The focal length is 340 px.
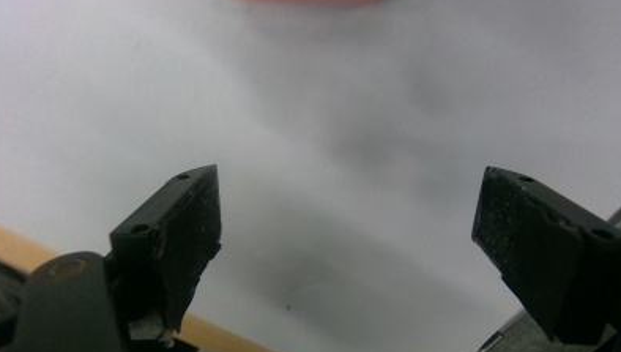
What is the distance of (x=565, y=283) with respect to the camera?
66mm

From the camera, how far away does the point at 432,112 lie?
0.471 feet

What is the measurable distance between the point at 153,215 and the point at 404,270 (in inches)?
5.47

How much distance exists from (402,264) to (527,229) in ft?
0.335

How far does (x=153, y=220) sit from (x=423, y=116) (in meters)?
0.115

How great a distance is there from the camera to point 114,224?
0.175 meters

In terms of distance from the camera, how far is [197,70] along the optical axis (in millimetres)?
142

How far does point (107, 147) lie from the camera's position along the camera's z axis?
15.8 centimetres

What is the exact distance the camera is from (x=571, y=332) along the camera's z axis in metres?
0.068

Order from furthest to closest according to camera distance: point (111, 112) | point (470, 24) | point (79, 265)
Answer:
1. point (111, 112)
2. point (470, 24)
3. point (79, 265)

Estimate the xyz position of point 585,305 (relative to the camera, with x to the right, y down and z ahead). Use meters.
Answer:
(0.053, 0.025, 0.066)

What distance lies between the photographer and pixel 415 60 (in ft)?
0.445

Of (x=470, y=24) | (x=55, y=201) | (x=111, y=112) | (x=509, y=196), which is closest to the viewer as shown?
(x=509, y=196)

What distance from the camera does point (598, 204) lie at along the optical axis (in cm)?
15.6

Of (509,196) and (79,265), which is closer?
(79,265)

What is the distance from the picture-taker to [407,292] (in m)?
0.182

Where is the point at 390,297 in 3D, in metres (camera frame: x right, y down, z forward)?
(0.043, 0.065, 0.183)

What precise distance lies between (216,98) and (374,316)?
140 mm

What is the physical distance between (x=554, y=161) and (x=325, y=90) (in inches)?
4.14

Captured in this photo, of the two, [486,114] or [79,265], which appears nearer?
[79,265]

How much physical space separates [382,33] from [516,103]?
6.3cm

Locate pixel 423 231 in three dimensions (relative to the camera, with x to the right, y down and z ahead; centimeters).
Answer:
(5.5, 2.7, 16.6)

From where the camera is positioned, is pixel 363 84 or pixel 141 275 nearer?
pixel 141 275
